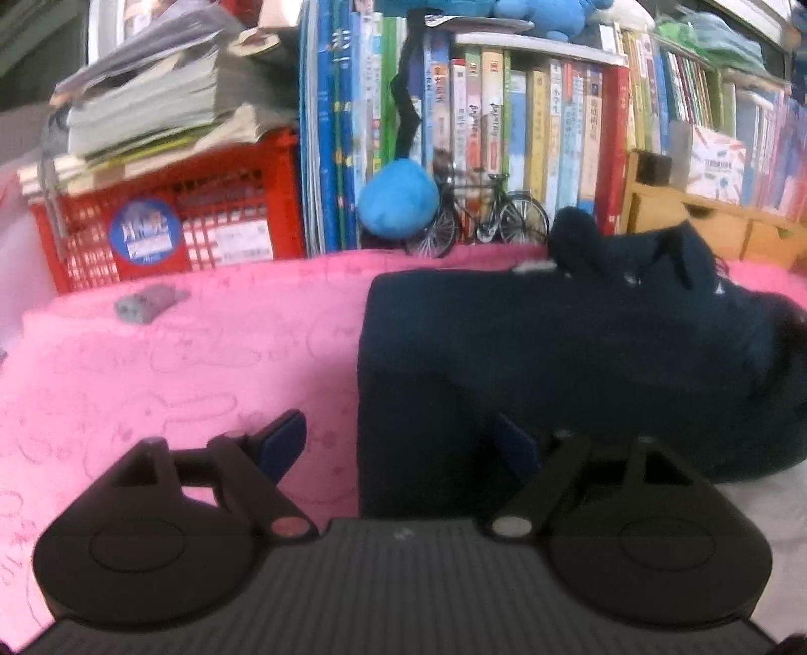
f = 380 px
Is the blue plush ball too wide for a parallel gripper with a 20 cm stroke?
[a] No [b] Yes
a
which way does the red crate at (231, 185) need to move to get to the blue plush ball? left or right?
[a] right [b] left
a
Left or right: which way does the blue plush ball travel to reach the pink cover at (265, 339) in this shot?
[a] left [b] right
a
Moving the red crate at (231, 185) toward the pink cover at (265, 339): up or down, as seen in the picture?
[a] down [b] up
a
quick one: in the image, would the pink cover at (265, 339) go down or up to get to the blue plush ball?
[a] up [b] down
a
